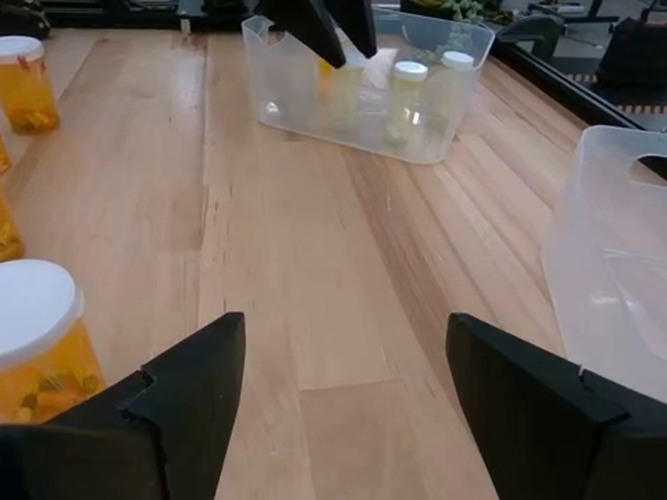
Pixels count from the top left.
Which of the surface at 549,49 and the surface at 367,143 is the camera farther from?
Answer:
The surface at 549,49
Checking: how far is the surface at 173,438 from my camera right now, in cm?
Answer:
Around 6.1 cm
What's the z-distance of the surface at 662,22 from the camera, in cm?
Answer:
Around 333.4 cm
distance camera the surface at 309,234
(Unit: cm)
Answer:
Around 30.5 cm
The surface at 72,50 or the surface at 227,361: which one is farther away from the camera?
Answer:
The surface at 72,50
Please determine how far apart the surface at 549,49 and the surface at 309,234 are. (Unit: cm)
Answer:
Around 56.2 cm
